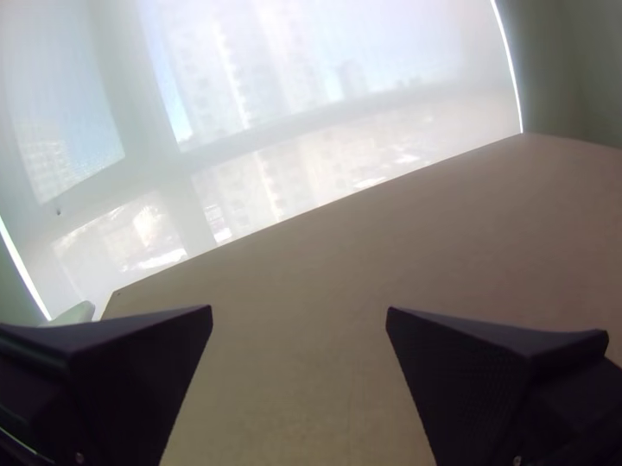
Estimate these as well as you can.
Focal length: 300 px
Query: Estimate how far the point at (x=358, y=163) lies from the point at (x=144, y=396) in the physical scene. I need it in millimeters. Roughly is fine.
Result: 825 mm
Query: I need to know: is the point at (x=512, y=262) over 100 mm from the camera? (Y/N)
Result: Y
Query: Estimate the camera's range to the point at (x=358, y=163). I need it in millimeters. Roughly is fine.
Result: 827 mm
Query: If I'm looking through this camera, how far away is the point at (x=144, y=396) in millimeters? Roughly is fine.
Result: 58 mm
Query: Tell me: the point at (x=359, y=450) or the point at (x=137, y=34), which is nearer the camera?
Result: the point at (x=359, y=450)
